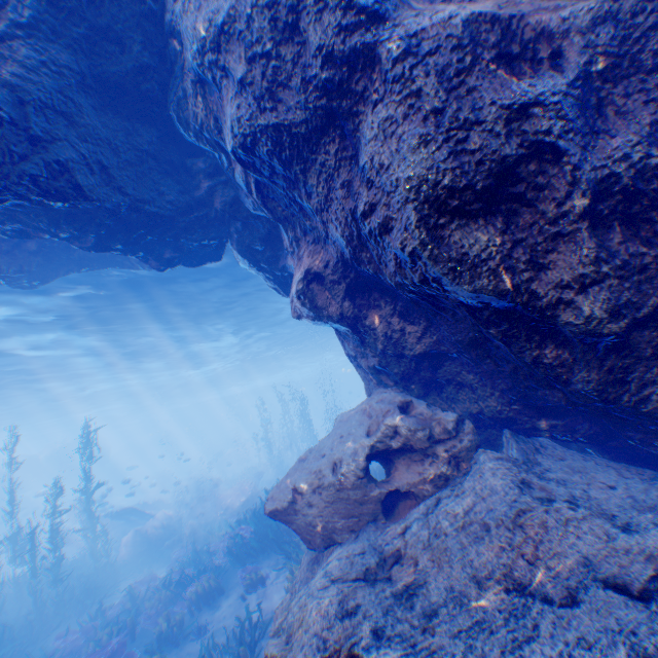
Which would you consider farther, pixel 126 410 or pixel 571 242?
pixel 126 410

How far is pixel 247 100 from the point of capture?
434cm

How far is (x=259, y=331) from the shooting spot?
91.4 ft

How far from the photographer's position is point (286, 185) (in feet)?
17.1

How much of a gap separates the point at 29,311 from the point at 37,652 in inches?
505

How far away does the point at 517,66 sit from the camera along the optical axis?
3.22 m

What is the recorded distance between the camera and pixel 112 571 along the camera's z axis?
16.6 m

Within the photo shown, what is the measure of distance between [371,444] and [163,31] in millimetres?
7397

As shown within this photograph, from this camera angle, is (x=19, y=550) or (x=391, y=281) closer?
(x=391, y=281)

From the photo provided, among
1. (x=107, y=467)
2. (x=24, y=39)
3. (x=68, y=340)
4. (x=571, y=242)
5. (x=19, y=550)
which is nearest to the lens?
(x=571, y=242)

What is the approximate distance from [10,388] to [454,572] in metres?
32.4

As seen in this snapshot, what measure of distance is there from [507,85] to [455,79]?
489mm

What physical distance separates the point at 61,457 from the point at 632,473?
177 feet

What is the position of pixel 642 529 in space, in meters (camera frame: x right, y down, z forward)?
(3.33, 2.14, 3.50)

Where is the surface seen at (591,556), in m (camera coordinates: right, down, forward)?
(2.71, 2.35, 3.39)

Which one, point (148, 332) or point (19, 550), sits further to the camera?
point (148, 332)

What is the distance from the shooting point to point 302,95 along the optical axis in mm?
3951

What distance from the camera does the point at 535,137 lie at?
119 inches

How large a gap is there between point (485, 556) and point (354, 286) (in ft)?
13.2

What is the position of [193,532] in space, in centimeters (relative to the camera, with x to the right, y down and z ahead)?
(-763, 1146, 1856)

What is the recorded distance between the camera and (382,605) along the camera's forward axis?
12.0 ft

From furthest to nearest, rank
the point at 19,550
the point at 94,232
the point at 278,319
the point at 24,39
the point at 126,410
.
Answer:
the point at 126,410
the point at 278,319
the point at 19,550
the point at 94,232
the point at 24,39

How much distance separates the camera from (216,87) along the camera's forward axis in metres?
4.88
